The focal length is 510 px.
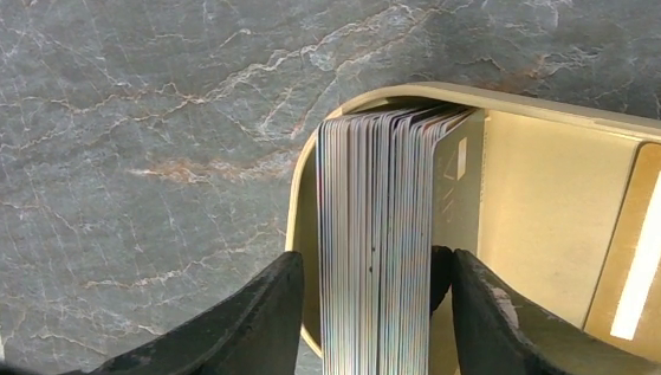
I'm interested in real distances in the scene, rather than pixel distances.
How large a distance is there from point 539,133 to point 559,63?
0.95 inches

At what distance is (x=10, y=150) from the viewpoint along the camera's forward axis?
0.839ft

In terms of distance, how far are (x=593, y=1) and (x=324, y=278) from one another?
123 mm

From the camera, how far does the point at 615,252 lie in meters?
0.171

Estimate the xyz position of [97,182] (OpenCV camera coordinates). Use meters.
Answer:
(-0.105, -0.002, 0.243)

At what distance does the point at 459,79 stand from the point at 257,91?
79 millimetres

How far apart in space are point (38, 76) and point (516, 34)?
0.204 metres

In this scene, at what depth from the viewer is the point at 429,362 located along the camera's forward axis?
0.453ft

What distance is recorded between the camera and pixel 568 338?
0.257 feet

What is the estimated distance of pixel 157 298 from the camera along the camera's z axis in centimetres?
25.0

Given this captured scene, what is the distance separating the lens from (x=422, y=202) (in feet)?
0.420

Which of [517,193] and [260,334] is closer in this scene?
[260,334]

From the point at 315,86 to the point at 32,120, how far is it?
5.45 inches

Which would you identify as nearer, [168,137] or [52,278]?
[168,137]

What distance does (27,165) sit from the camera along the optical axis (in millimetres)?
254

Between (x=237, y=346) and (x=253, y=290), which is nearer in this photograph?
(x=237, y=346)

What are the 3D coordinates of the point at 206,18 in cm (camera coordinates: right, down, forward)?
(-4.8, -6.6, 20.5)

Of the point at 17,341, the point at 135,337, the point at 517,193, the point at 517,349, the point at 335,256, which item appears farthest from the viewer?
the point at 17,341

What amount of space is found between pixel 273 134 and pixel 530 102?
0.326 feet

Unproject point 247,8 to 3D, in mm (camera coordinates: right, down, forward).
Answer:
(-31, -68, 199)

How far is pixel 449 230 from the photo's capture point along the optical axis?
0.472 feet

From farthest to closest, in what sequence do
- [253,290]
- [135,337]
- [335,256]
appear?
[135,337], [335,256], [253,290]

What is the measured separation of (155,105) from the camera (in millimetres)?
223
